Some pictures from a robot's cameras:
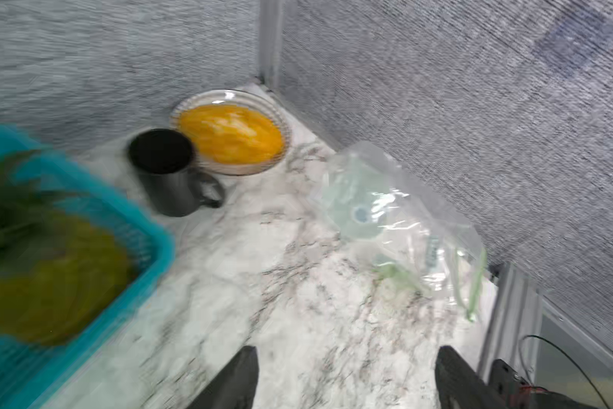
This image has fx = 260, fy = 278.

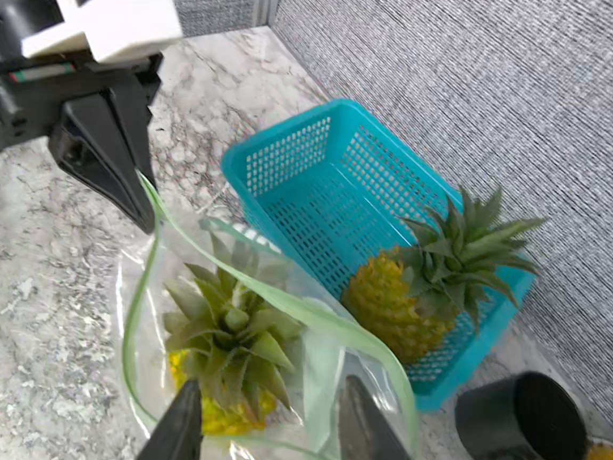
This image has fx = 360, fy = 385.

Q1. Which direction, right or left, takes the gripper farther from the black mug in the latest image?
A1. Left.

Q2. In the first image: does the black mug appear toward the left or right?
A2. Left.

